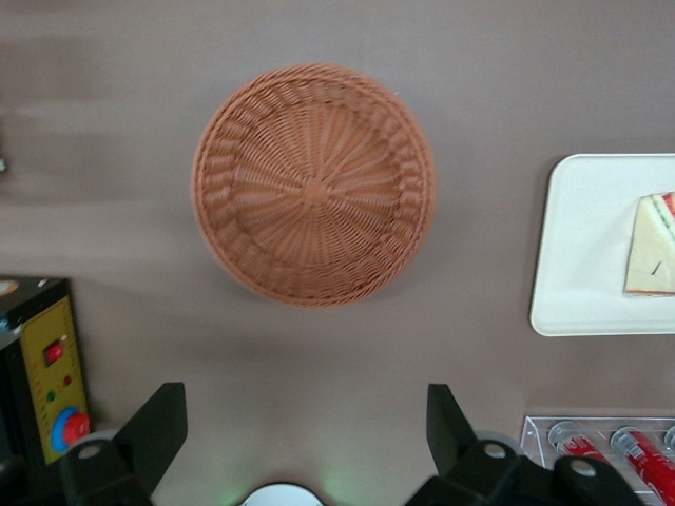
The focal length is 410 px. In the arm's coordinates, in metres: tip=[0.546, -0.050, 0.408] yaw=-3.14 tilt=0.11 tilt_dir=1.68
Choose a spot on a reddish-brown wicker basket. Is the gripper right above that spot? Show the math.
Reddish-brown wicker basket: pixel (315, 183)
Spot straight below the gripper: (325, 218)
Gap right in the image ≈ -0.011 m
Gap up in the image ≈ 0.046 m
Image right, in the arm's axes = (cos(yaw), sin(yaw)) = (cos(-3.14), sin(-3.14)) = (-1.000, -0.002)
Image up, in the arm's axes = (-sin(yaw), cos(yaw)) = (0.002, -1.000)
Move = gap right × image right + gap up × image up = -0.011 × (-1.000, -0.002) + 0.046 × (0.002, -1.000) = (0.011, -0.046) m
Target = tip + move = (0.546, -0.050) + (0.011, -0.046) = (0.557, -0.096) m
Length of the move = √(0.011² + (-0.046)²) = 0.047 m
Lined up (within 0.02 m)? 0.047 ≥ 0.02, so no
